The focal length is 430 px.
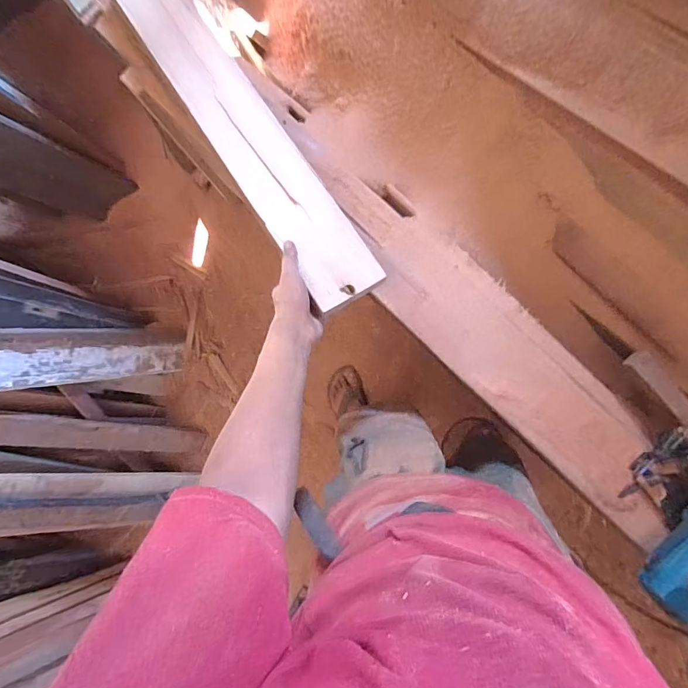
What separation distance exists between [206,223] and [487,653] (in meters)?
1.48

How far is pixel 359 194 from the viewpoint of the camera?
0.72 metres

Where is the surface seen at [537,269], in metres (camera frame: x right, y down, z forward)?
(0.392, -0.153, 0.868)

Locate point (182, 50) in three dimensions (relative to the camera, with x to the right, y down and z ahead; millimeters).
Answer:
(-263, -482, 702)

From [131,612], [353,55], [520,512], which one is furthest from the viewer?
[353,55]

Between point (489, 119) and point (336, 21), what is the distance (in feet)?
1.06

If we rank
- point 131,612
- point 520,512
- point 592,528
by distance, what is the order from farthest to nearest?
point 592,528 > point 520,512 > point 131,612

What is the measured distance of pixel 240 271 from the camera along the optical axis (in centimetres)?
150.6

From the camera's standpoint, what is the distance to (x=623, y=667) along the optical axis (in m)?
0.24

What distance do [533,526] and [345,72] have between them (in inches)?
31.25

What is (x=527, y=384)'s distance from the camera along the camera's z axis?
0.70 metres

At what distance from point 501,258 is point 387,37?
1.517ft

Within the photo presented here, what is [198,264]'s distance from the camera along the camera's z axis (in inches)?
58.36

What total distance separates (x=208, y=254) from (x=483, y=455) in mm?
1145

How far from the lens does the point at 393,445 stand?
64.7cm

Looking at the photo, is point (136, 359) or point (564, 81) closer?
point (564, 81)

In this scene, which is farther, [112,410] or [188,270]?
[188,270]

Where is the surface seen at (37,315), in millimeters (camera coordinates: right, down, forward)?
(-712, -67, 1024)

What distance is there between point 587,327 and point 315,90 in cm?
71.9

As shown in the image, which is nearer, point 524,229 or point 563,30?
point 563,30

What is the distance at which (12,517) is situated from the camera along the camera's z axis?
0.99 m

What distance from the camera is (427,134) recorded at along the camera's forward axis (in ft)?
2.60

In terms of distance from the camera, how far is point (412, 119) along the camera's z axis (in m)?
0.78
